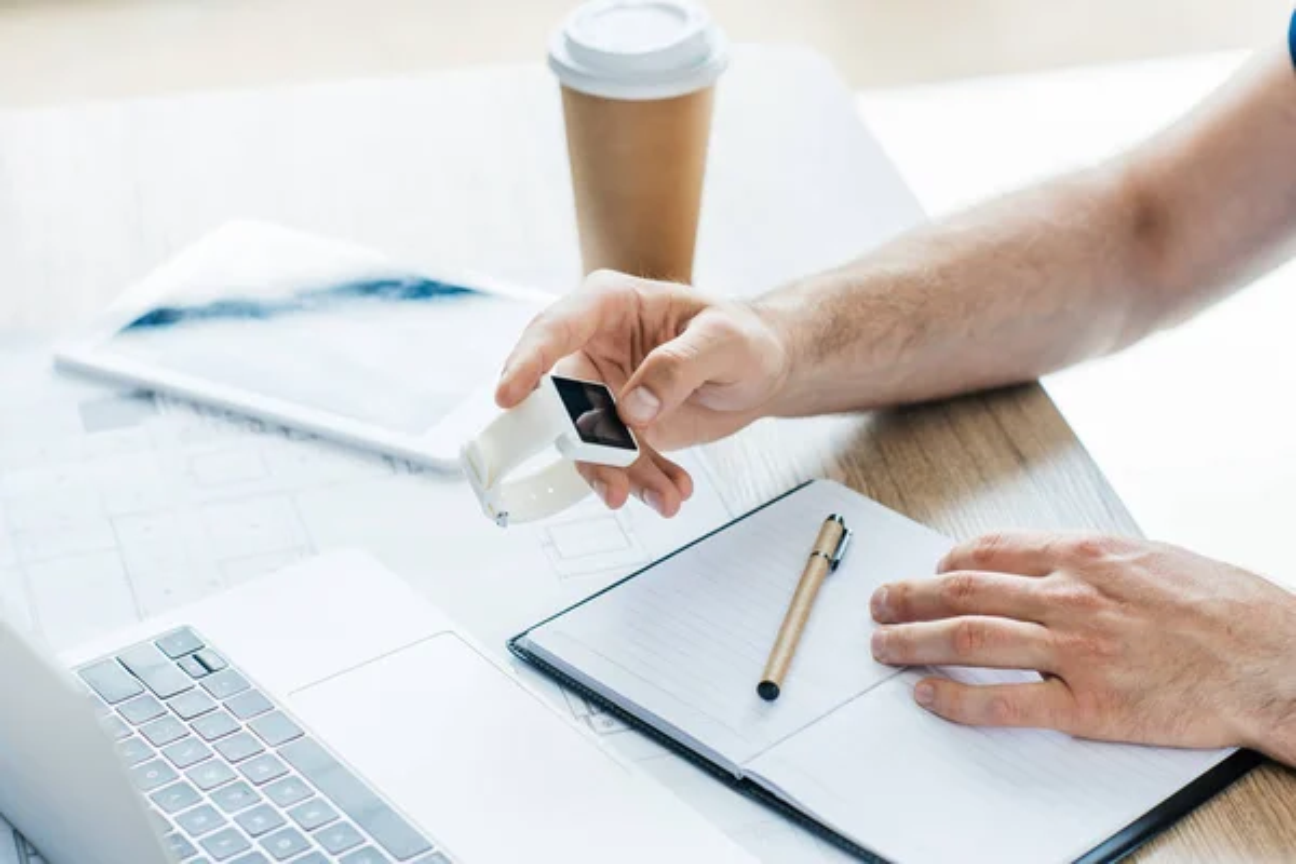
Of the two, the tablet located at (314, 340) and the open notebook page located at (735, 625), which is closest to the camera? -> open notebook page
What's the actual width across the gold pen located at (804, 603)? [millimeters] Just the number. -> 10
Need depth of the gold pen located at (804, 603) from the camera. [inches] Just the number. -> 46.3
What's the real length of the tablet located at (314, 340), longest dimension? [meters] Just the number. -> 0.226
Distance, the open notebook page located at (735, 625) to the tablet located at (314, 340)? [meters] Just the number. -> 0.314
